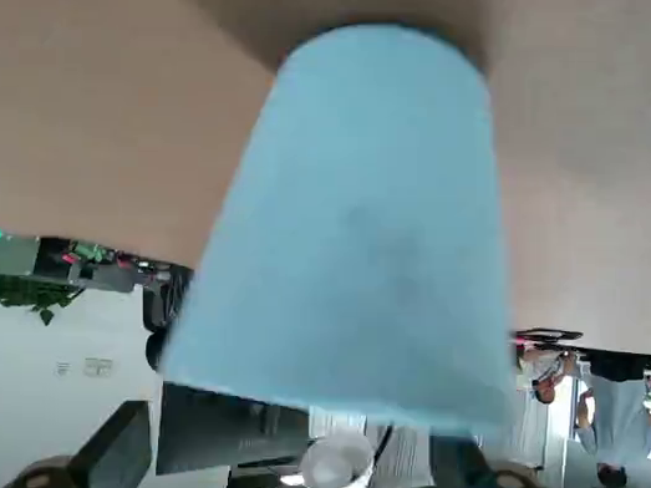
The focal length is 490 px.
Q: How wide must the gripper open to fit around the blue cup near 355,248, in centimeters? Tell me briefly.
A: The blue cup near 355,248 measures 5.9 centimeters across.
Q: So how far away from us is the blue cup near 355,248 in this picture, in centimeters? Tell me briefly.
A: The blue cup near 355,248 is at a depth of 8.3 centimeters.
